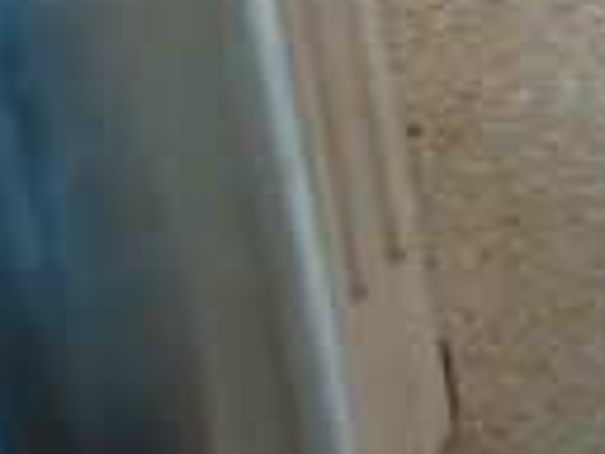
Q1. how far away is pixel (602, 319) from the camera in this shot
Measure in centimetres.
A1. About 30.1 centimetres

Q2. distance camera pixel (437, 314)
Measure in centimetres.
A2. About 31.3 centimetres

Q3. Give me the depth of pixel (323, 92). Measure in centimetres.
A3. About 25.8 centimetres

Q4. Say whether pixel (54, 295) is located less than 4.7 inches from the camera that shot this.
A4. No

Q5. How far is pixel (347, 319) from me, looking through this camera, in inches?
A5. About 10.2 inches

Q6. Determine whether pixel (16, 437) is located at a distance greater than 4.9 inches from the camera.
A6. Yes

